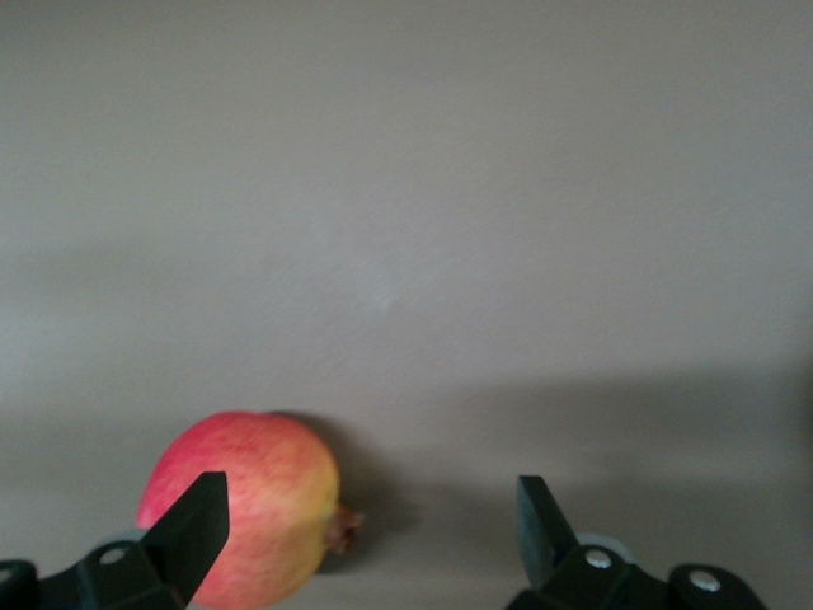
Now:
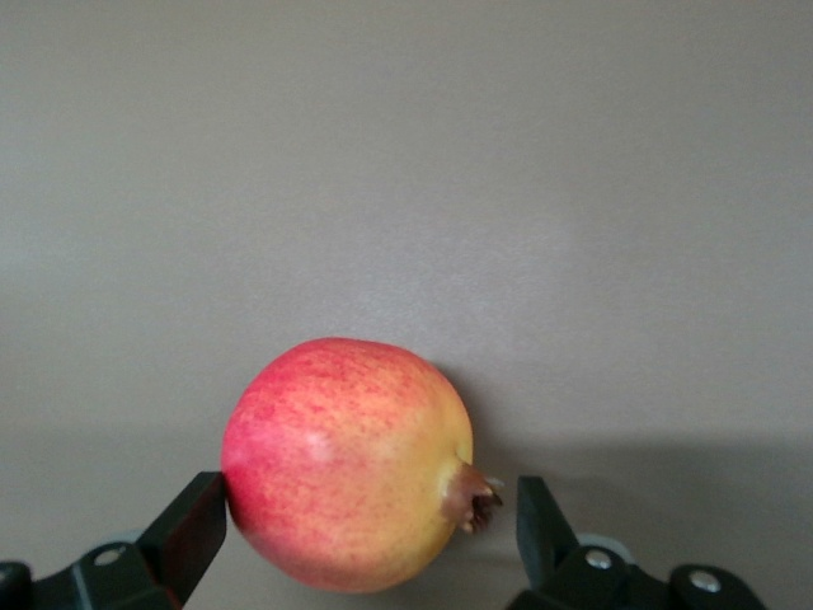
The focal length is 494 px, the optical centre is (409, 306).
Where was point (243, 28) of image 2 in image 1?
[111, 134]
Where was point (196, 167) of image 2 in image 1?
[83, 263]
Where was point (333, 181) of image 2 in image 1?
[201, 274]
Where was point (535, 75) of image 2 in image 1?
[356, 178]
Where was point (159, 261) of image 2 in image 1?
[61, 348]
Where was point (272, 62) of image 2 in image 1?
[140, 166]
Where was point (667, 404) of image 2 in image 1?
[467, 447]
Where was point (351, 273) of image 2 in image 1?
[222, 353]
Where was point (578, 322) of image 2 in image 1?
[400, 385]
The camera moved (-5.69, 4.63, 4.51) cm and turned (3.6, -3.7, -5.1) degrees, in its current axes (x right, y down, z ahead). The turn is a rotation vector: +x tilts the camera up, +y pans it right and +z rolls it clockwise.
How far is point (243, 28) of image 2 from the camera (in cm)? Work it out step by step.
Same point in image 1: (111, 134)
Lens distortion: small
With the camera's turn undone = (111, 134) rotated by (-3.6, 3.7, 5.1) degrees = (172, 150)
Shift in y = 150 − 28 = 122 px
Pixels from centre = 150 − 306 = -156 px
Depth = (focal length × move down − pixels from centre × move ahead) / shift = (494 × 4.63 − (-156) × 4.51) / 122 = (2287.22 − (-703.56)) / 122 = 2990.78 / 122 = 24.5 cm
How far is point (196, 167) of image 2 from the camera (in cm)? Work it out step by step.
Same point in image 1: (83, 263)
Lens distortion: small
With the camera's turn undone = (83, 263) rotated by (-3.6, 3.7, 5.1) degrees = (132, 269)
Shift in y = 269 − 167 = 102 px
Pixels from centre = 269 − 306 = -37 px
Depth = (focal length × move down − pixels from centre × move ahead) / shift = (494 × 4.63 − (-37) × 4.51) / 102 = (2287.22 − (-166.87)) / 102 = 2454.09 / 102 = 24.1 cm
